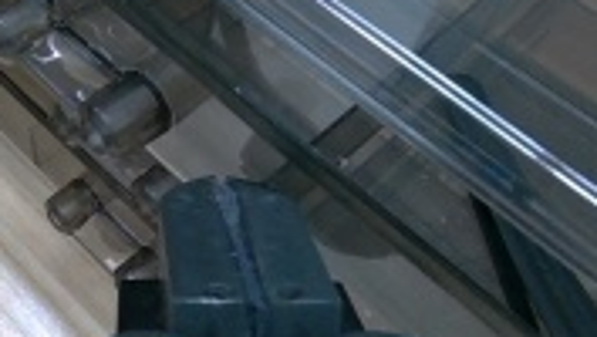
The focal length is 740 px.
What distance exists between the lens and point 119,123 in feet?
0.33

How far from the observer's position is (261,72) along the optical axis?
0.09 m

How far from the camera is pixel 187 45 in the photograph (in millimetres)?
89

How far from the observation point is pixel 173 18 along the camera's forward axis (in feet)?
0.29

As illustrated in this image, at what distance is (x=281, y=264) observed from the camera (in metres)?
0.08

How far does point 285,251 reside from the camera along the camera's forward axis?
8.4 cm

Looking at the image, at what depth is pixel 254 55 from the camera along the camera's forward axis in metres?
0.09

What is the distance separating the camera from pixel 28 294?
0.18m

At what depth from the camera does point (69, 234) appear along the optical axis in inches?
6.86
